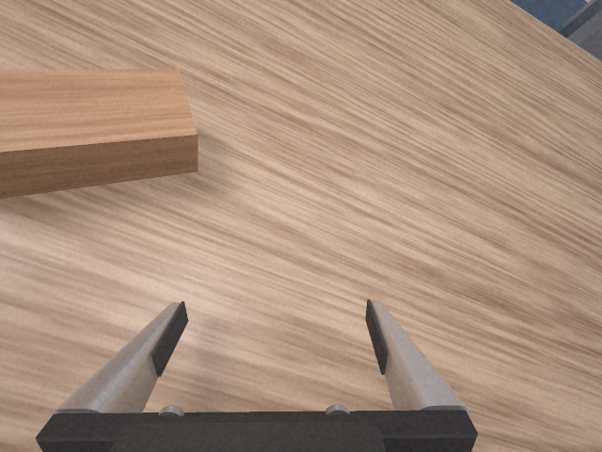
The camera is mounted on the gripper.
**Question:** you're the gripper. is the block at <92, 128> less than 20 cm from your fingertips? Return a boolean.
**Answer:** True

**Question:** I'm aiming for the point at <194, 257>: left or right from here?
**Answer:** left

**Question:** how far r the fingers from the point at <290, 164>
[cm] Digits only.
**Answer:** 8.9

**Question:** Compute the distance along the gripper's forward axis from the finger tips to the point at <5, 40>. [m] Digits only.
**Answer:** 0.077

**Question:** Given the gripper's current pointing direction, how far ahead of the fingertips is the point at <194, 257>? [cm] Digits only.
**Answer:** 2.8

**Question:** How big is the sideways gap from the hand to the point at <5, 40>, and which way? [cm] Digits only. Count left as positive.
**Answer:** 13.4

